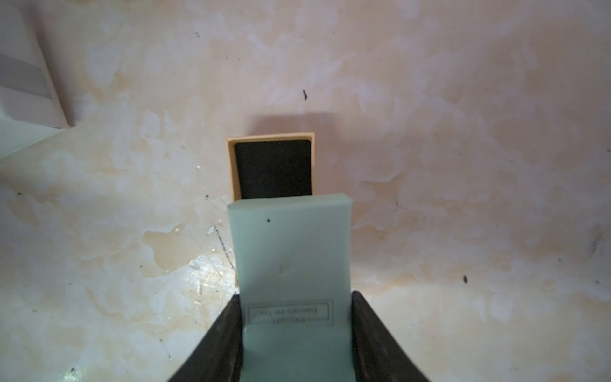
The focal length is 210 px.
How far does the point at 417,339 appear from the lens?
13.9 cm

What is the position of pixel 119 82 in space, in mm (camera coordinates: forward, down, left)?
(145, -64, 121)

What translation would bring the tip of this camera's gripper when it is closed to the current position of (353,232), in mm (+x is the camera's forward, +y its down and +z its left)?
(44, -21, -35)

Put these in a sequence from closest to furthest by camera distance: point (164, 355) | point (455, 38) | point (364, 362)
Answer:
1. point (364, 362)
2. point (455, 38)
3. point (164, 355)

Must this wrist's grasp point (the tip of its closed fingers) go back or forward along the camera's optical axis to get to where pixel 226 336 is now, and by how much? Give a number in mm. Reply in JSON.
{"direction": "back", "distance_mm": 25}

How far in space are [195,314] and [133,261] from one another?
5.6 cm

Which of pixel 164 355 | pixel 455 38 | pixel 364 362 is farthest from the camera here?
pixel 164 355

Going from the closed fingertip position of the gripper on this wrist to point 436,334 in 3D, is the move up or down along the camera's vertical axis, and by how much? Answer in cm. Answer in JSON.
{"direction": "down", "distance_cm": 4.0}

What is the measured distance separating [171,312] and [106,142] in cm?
11.9

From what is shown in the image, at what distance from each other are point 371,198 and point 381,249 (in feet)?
0.10

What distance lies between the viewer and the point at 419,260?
0.14 m

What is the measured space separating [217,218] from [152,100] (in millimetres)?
87

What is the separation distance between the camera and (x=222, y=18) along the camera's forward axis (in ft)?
0.46

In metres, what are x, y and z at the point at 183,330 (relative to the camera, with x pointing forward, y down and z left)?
(0.149, 0.096, 0.080)

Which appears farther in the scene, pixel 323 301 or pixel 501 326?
pixel 501 326

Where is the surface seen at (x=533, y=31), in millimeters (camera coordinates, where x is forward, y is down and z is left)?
(127, -84, -140)

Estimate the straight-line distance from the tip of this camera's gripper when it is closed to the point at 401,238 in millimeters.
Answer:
80

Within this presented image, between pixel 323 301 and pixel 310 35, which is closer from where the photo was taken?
pixel 323 301

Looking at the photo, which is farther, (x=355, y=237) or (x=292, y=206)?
(x=355, y=237)

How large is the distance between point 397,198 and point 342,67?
0.278ft

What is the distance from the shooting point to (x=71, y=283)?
15.4 centimetres

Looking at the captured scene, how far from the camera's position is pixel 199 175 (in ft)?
0.47

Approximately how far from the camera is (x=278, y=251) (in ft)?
0.28

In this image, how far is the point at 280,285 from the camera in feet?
0.27

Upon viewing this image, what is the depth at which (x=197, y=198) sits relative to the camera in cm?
14.5

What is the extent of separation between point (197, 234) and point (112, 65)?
0.400 ft

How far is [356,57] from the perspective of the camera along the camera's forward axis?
0.14 meters
